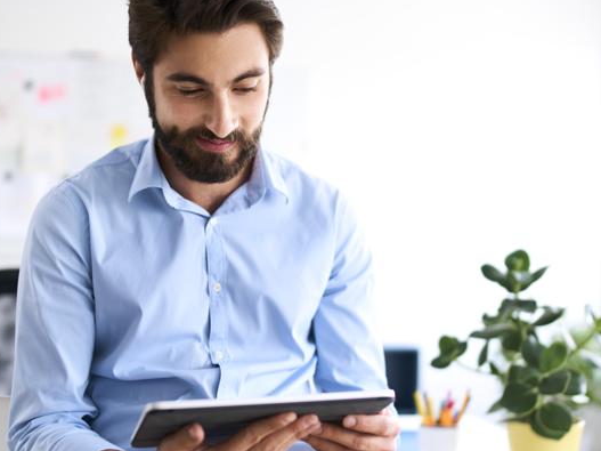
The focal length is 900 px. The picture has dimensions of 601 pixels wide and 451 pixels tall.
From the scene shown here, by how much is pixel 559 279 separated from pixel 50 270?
3.45 meters

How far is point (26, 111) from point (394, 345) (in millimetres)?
1828

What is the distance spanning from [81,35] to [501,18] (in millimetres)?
1940

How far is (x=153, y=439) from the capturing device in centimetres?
102

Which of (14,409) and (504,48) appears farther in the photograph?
(504,48)

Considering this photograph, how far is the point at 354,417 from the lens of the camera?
3.55 feet

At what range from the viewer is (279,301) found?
135 centimetres

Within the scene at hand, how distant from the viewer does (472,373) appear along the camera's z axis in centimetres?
415

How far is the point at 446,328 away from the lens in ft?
13.7

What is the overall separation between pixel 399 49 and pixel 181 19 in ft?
9.72

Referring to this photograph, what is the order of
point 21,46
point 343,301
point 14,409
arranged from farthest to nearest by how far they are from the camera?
point 21,46 > point 343,301 > point 14,409

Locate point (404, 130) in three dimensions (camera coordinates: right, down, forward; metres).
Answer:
(0.48, -0.44, 4.17)

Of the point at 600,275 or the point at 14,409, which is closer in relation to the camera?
the point at 14,409

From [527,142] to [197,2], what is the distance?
10.6 feet

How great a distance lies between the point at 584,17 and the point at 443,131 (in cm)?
92

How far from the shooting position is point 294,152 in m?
4.02

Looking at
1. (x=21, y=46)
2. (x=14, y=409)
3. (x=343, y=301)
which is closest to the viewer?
(x=14, y=409)

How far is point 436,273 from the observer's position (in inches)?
164

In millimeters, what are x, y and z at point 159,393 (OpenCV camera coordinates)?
(-200, 238, 1265)

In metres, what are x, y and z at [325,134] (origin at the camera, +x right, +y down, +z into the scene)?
(0.11, -0.41, 4.08)

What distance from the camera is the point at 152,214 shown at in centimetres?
134

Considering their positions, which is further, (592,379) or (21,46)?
(21,46)

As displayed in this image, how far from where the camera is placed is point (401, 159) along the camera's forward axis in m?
4.16
